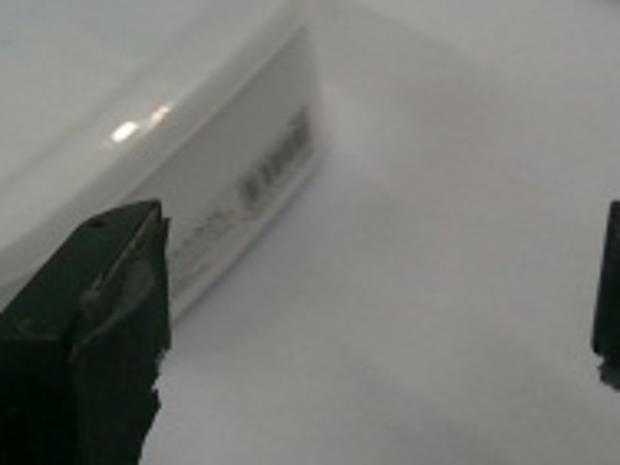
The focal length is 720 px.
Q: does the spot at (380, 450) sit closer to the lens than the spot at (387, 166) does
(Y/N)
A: Y
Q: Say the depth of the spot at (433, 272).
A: 17.8 cm
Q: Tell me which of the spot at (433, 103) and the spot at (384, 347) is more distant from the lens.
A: The spot at (433, 103)
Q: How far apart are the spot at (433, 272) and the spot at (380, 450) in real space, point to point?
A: 4.5 cm
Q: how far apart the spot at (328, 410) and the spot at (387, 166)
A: 6.9 cm
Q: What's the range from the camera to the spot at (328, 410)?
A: 16.4 cm
